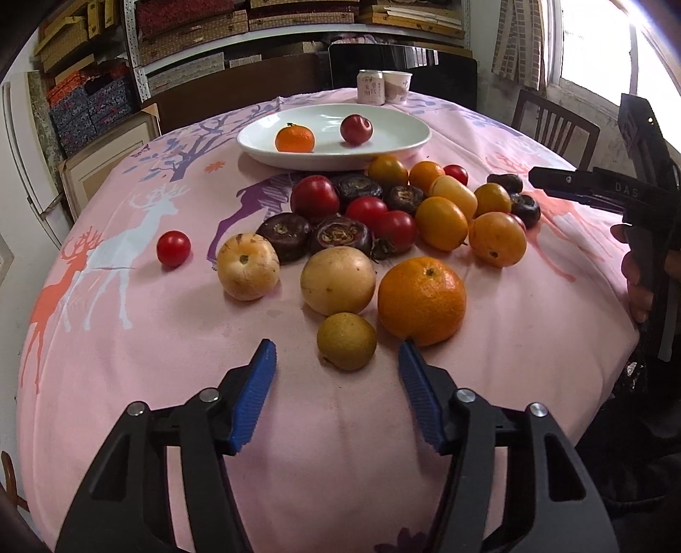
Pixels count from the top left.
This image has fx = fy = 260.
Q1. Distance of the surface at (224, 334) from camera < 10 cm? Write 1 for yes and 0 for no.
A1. 0

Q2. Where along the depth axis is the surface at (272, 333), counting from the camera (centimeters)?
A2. 14.4 cm

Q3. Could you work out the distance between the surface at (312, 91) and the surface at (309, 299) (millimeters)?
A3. 1339 mm

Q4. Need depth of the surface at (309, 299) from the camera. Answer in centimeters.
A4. 13.5 cm

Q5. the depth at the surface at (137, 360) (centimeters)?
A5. 12.6 cm

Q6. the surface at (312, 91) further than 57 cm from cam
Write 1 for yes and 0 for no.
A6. 1

